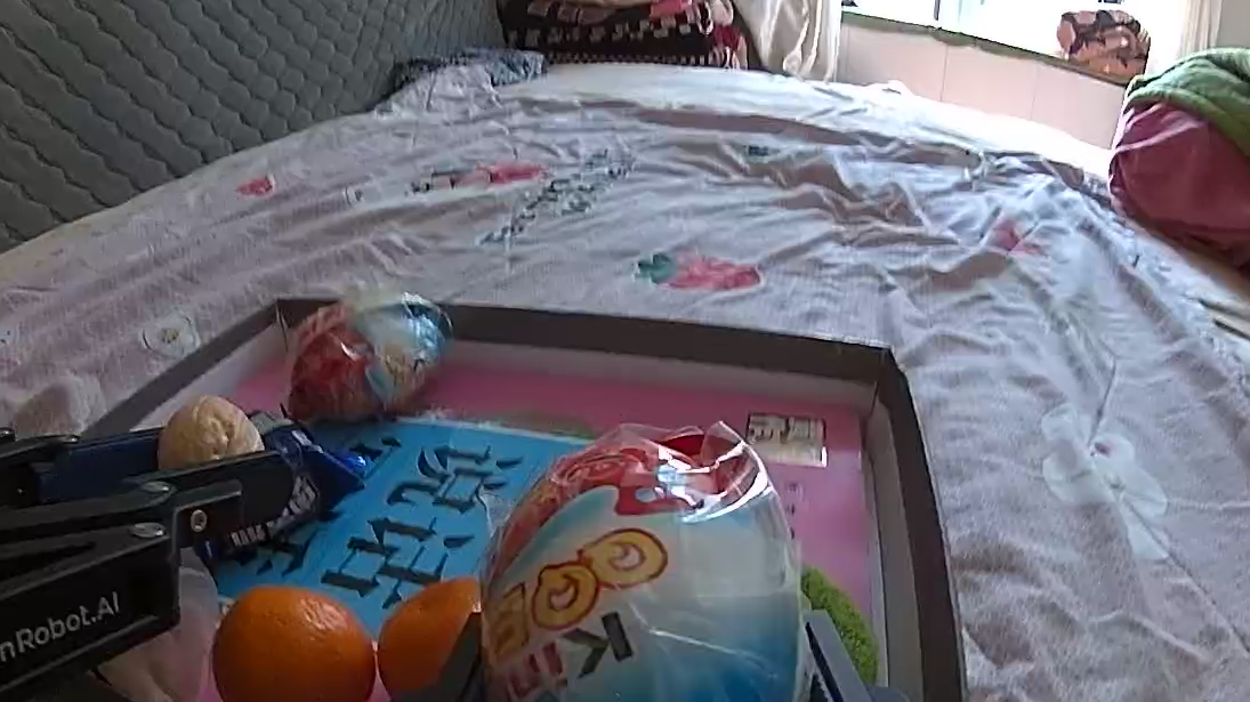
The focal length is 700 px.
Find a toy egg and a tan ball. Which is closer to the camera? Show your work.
Toy egg: pixel (643, 626), depth ≈ 7.9 cm
Tan ball: pixel (211, 429), depth ≈ 15.7 cm
Depths: 7.9 < 15.7
Answer: toy egg
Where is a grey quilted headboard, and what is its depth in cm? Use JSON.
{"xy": [129, 13], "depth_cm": 58.3}
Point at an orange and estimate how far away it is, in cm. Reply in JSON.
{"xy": [293, 661], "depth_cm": 13.1}
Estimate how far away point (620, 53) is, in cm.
166.7
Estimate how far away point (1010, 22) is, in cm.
259.0
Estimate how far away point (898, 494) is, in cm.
21.9
